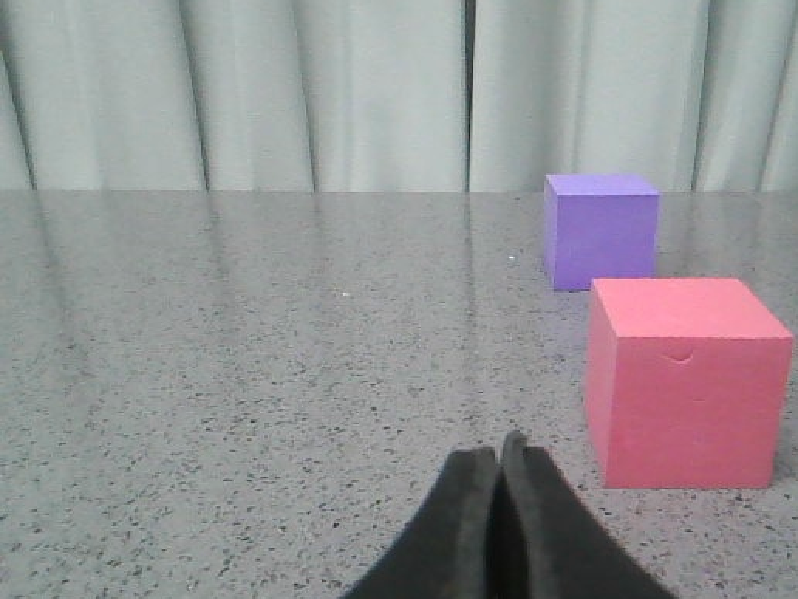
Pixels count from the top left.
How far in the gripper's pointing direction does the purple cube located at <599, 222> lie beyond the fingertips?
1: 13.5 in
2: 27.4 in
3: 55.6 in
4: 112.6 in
1

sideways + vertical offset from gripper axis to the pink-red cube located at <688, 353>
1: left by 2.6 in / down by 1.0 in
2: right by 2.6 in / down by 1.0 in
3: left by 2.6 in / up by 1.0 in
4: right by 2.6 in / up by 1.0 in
2

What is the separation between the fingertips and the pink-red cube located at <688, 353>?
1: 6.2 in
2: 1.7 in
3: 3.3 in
1

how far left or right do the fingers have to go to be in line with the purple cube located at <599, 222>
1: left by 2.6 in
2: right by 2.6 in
2

